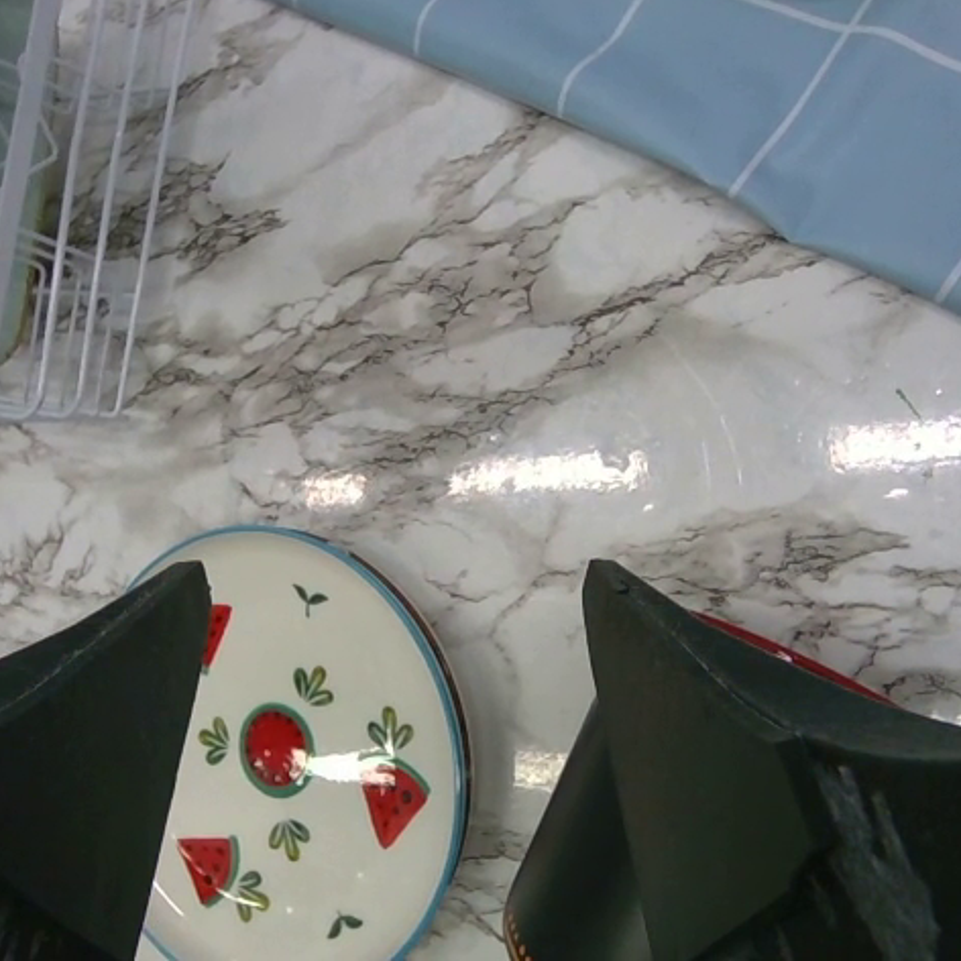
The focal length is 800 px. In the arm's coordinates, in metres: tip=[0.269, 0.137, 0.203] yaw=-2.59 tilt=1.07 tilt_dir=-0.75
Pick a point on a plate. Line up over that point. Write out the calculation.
Plate: at (318, 817)
Where the gripper would land: (618, 581)
Offset right in the image ≈ -0.131 m
Offset up in the image ≈ -0.100 m
Image right, in the arm's axes = (cos(yaw), sin(yaw)) = (cos(-2.59), sin(-2.59)) = (-0.852, -0.524)
Image up, in the arm's axes = (-sin(yaw), cos(yaw)) = (0.524, -0.852)
Move = offset right × image right + offset up × image up = -0.131 × (-0.852, -0.524) + (-0.100) × (0.524, -0.852) = (0.059, 0.154) m
Goal = tip + move = (0.269, 0.137) + (0.059, 0.154) = (0.328, 0.291) m
Distance to move = √(0.059² + 0.154²) = 0.165 m
Lined up before moving (within 0.02 m)? 0.165 ≥ 0.02, so no
